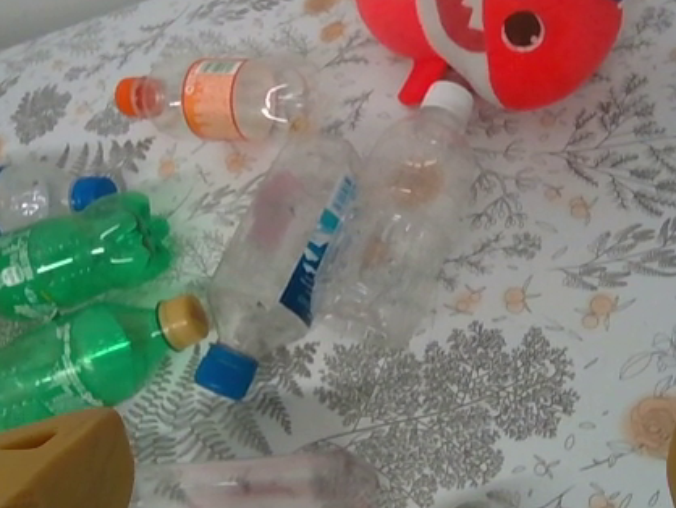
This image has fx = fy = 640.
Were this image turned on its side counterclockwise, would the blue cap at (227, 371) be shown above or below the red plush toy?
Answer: Below
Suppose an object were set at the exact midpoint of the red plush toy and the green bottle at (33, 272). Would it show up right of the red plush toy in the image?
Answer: No
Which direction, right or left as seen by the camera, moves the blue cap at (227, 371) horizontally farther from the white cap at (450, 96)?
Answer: Left
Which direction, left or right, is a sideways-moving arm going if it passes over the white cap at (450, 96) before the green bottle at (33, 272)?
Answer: Left
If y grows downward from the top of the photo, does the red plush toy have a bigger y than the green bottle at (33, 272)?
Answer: No
